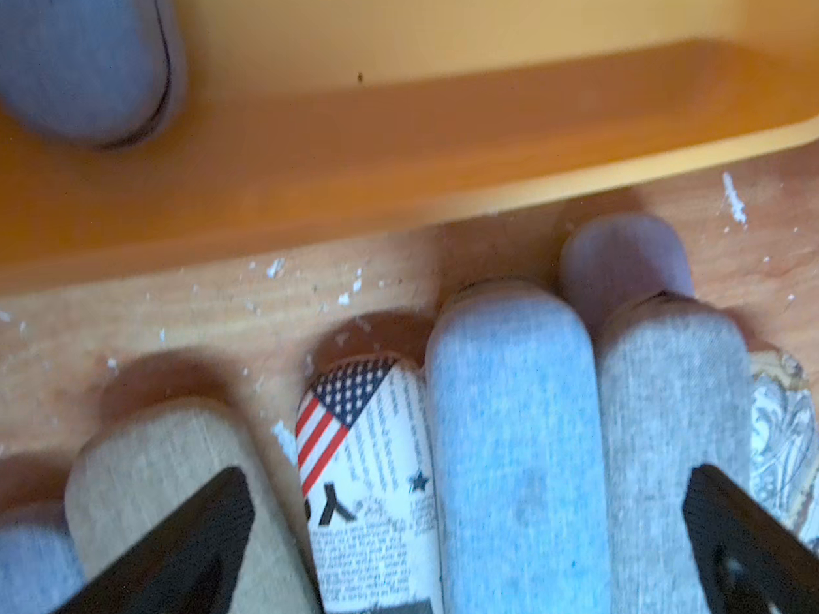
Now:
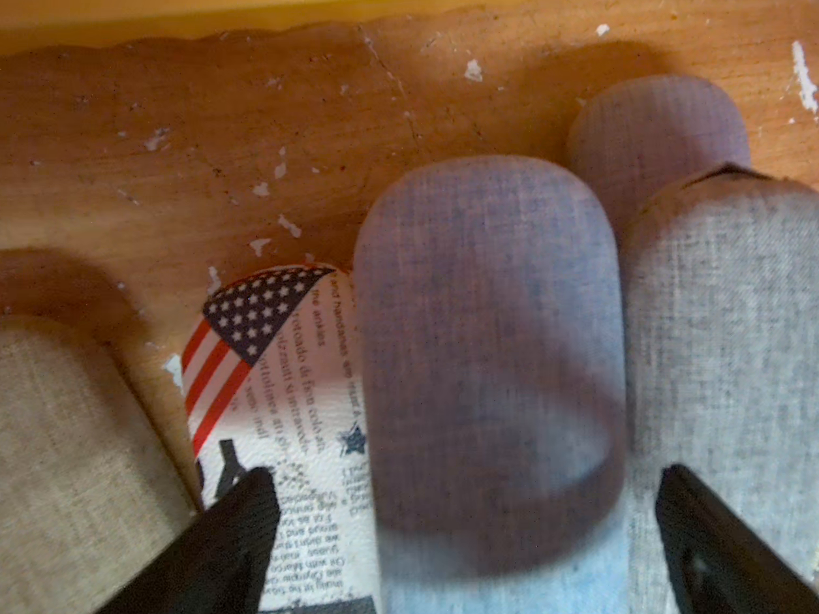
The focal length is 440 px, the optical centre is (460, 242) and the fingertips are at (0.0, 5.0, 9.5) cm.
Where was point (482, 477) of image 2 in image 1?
[511, 502]
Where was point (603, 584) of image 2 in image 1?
[592, 576]
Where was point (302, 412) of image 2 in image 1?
[383, 462]
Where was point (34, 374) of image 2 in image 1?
[206, 439]
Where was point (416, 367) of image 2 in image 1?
[470, 432]
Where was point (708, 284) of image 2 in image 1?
[649, 373]
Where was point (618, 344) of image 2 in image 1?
[595, 412]
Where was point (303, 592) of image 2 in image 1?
[380, 597]
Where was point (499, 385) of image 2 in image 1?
[521, 441]
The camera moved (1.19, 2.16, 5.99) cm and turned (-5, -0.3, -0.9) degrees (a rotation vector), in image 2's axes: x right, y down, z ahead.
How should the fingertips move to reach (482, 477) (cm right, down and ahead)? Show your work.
Match in image 1: (511, 502)
Lens distortion: small
With the camera's turn undone = (511, 502) rotated by (5, 0.3, 0.9) degrees = (507, 453)
Disparity in x = 507 − 482 = 25 px
Pixels from centre = 507 − 460 = 47 px
Depth = (focal length × move right − pixels from centre × move ahead) / disparity = (440 × 1.19 − 47 × 5.99) / 25 = (523.6 − 281.53) / 25 = 242.07 / 25 = 9.7 cm
Right of the camera ≈ 0.5 cm
Down from the camera ≈ 4.9 cm
Offset = (right, down, depth) − fingertips = (0.5, 4.9, 9.7) − (0.0, 5.0, 9.5) = (0.5, -0.1, 0.2) cm
Between the fingers? yes
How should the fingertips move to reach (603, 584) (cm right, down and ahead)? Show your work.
Match in image 1: (592, 576)
Lens distortion: small, but non-square pixels can throw off triangulation
Depth ≈ 10.1 cm
Right of the camera ≈ 3.3 cm
Down from the camera ≈ 7.4 cm
Offset = (right, down, depth) − fingertips = (3.3, 7.4, 10.1) − (0.0, 5.0, 9.5) = (3.3, 2.4, 0.6) cm
Between the fingers? no
